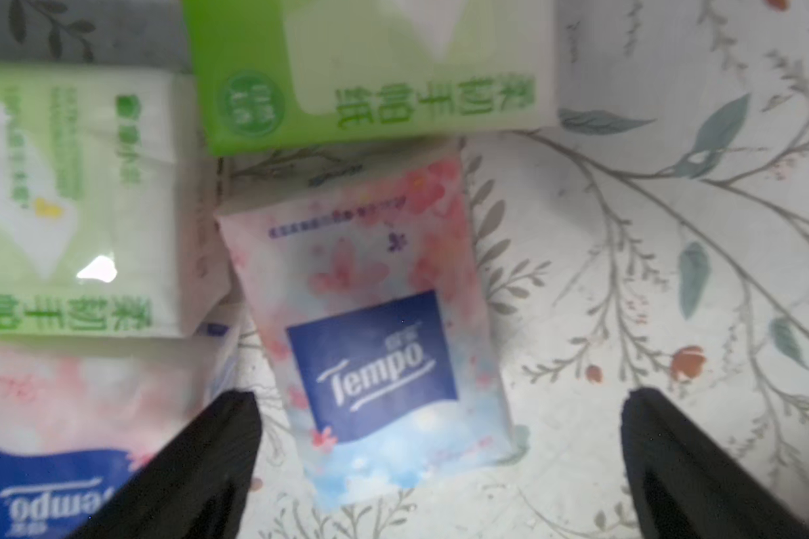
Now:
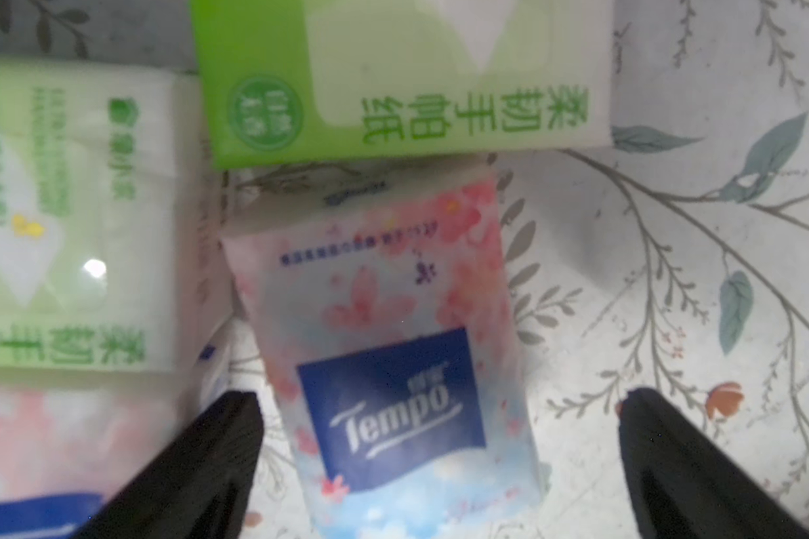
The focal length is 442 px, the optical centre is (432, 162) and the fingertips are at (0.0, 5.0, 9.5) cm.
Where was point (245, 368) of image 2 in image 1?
[246, 342]
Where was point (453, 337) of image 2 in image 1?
[424, 299]
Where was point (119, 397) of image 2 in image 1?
[146, 364]
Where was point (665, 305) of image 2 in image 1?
[628, 275]
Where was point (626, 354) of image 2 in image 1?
[594, 322]
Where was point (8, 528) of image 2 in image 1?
[43, 478]
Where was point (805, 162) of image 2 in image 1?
[751, 139]
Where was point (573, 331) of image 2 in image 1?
[544, 301]
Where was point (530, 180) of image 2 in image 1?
[498, 163]
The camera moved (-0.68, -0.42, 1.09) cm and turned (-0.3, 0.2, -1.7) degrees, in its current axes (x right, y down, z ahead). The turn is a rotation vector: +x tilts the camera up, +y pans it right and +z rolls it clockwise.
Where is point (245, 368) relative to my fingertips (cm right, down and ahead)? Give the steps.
Match in image 1: (246, 342)
Lens distortion: small
With the camera's turn undone = (246, 342) rotated by (0.3, -0.2, 1.7) degrees = (239, 334)
Parallax in y = 334 - 368 = -34 px
Pixels from centre = 334 - 162 = 172 px
Depth = (focal length * move down - pixels from centre * move ahead) / parallax = (442 * (-0.42) - 172 * 1.09) / (-34) = (-185.64 - 187.48) / (-34) = -373.12 / (-34) = 11.0 cm
Right of the camera ~ -4.7 cm
Down from the camera ~ 4.8 cm
From the fingertips = (right, down, depth) - fingertips = (-4.7, 4.8, 11.0) - (0.0, 5.0, 9.5) = (-4.7, -0.2, 1.5) cm
Between the fingers? maybe
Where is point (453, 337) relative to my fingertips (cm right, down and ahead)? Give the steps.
Match in image 1: (424, 299)
Lens distortion: small
With the camera's turn undone = (424, 299) rotated by (0.3, -0.2, 1.7) degrees = (418, 296)
Parallax in y = 296 - 337 = -41 px
Pixels from centre = 296 - 162 = 134 px
Depth = (focal length * move down - pixels from centre * move ahead) / parallax = (442 * (-0.42) - 134 * 1.09) / (-41) = (-185.64 - 146.06) / (-41) = -331.7 / (-41) = 8.1 cm
Right of the camera ~ 0.4 cm
Down from the camera ~ 3.0 cm
From the fingertips = (right, down, depth) - fingertips = (0.4, 3.0, 8.1) - (0.0, 5.0, 9.5) = (0.4, -2.0, -1.4) cm
Between the fingers? no
